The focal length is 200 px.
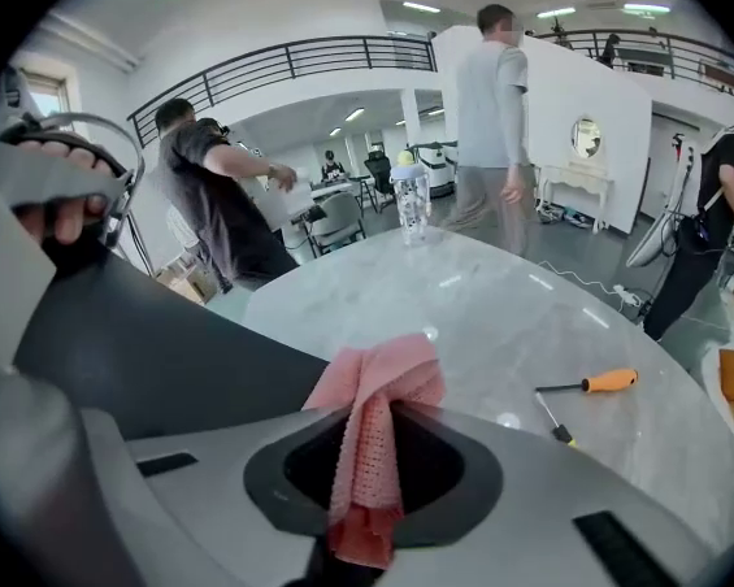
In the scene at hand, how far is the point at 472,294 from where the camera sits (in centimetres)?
34.6

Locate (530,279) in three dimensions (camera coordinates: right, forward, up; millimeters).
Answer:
(337, 331, 32)

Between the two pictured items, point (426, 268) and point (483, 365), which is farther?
point (426, 268)

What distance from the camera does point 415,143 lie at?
3737 mm

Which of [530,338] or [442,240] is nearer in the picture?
[530,338]

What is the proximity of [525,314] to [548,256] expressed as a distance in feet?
6.693

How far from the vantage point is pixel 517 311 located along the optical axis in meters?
0.285

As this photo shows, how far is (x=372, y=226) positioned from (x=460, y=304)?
3014 millimetres

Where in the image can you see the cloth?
(374, 399)

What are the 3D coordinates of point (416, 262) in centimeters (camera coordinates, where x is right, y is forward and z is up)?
(12.3, 47.7, 7.7)

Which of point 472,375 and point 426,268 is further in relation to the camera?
point 426,268

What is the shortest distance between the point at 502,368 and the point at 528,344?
63 millimetres

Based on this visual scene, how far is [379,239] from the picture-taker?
641 millimetres

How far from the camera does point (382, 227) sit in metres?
3.006

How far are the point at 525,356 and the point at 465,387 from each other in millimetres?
103

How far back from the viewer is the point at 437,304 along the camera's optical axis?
34.9cm

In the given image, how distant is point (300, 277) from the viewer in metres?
0.567

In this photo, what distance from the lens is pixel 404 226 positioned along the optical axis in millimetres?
514
